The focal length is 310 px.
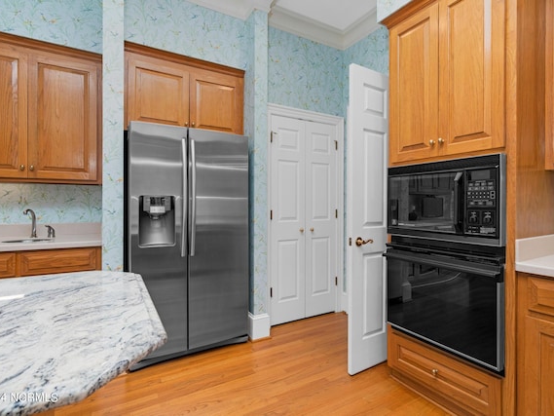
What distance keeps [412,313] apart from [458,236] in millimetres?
573

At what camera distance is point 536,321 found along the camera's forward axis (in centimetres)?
143

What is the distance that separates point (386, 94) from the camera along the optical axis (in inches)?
88.7

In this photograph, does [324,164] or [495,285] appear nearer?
[495,285]

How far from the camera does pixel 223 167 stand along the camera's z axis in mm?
2566

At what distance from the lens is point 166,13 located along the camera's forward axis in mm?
2643

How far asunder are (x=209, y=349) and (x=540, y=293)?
88.5 inches

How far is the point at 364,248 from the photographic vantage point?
7.11ft

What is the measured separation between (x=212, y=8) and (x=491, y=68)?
92.4 inches

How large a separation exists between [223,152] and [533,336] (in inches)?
88.8

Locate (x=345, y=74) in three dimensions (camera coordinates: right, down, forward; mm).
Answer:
(767, -1503, 3491)

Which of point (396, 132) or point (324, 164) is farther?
point (324, 164)

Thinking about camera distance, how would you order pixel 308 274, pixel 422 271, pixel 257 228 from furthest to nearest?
1. pixel 308 274
2. pixel 257 228
3. pixel 422 271

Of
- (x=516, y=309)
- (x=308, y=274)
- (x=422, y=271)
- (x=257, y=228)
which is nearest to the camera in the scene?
(x=516, y=309)

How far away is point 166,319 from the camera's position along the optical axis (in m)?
2.36

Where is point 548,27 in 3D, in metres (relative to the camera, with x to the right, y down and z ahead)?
(1.47, -0.97, 1.66)

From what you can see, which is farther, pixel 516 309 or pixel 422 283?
pixel 422 283

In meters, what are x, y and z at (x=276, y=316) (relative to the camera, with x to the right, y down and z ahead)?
(-0.01, 1.08, 3.10)

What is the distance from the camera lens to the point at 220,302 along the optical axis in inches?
101

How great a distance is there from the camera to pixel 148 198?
231cm

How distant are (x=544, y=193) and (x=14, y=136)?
3.51 m

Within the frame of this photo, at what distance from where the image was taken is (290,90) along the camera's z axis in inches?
127

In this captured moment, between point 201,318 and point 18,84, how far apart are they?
2.22m
